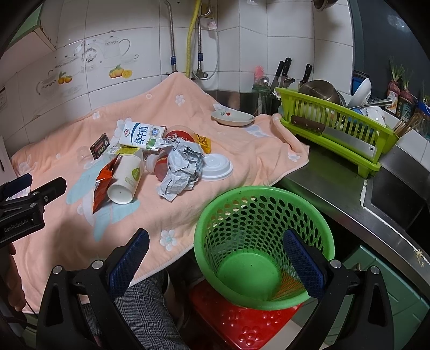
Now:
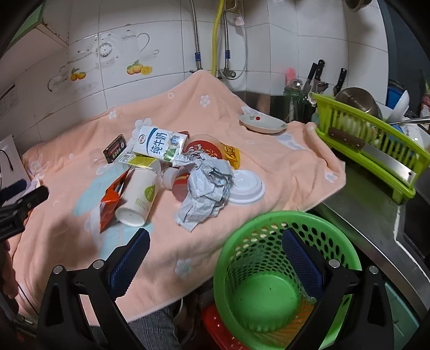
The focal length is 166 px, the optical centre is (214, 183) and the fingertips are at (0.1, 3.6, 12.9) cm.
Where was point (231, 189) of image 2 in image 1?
[203, 168]
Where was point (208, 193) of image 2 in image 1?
[183, 168]
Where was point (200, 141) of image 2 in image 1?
[176, 131]
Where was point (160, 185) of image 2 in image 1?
[144, 169]
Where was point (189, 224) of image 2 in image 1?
[169, 195]
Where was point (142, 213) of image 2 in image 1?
[130, 189]
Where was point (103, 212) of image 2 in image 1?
[96, 190]
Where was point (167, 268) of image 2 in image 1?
[153, 238]
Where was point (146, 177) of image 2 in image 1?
[132, 161]
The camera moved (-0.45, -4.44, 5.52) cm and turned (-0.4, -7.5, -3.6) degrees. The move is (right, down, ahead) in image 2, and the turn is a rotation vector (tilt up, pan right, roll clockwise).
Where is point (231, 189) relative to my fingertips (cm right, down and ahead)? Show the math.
Match in image 1: (203, 168)
Lens distortion: small
With the camera's turn undone = (203, 168) rotated by (0.4, 7.5, 3.6) degrees = (226, 167)
Shift in y = 167 − 189 = -22 px
Pixels from centre = 167 − 183 = -16 px
Depth = (focal length × move down − pixels from centre × move ahead) ÷ shift = (166 × (-4.44) − (-16) × 5.52) ÷ (-22) = (-737.04 − (-88.32)) ÷ (-22) = -648.72 ÷ (-22) = 29.5 cm
Right of the camera ≈ 3.1 cm
Down from the camera ≈ 1.2 cm
Offset = (right, down, depth) − fingertips = (3.1, 1.2, 29.5) − (0.1, 3.6, 12.9) = (3.0, -2.4, 16.6) cm
Is that point where the fingertips would close? no
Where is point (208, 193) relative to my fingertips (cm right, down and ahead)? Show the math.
Match in image 1: (183, 168)
Lens distortion: small
With the camera's turn undone = (183, 168) rotated by (0.4, 7.5, 3.6) degrees = (206, 166)
Shift in y = 166 − 193 = -27 px
Pixels from centre = 166 − 183 = -17 px
Depth = (focal length × move down − pixels from centre × move ahead) ÷ shift = (166 × (-4.44) − (-17) × 5.52) ÷ (-27) = (-737.04 − (-93.84)) ÷ (-27) = -643.2 ÷ (-27) = 23.8 cm
Right of the camera ≈ -0.9 cm
Down from the camera ≈ 1.6 cm
Offset = (right, down, depth) − fingertips = (-0.9, 1.6, 23.8) − (0.1, 3.6, 12.9) = (-1.0, -2.0, 10.9) cm
Is that point where the fingertips would close? no
